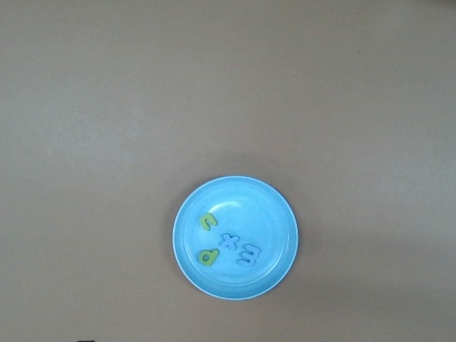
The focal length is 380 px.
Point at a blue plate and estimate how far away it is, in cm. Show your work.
Location: (261, 211)
Edge pixels: (172, 238), (298, 238)
Size in the image = 298 - 172 = 126 px
True size ≈ 20.1 cm
Depth = focal length * true size / size in the image = 380 * 20.1 / 126 = 60.6 cm
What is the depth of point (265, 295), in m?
0.64
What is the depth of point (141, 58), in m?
0.60
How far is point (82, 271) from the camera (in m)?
0.63
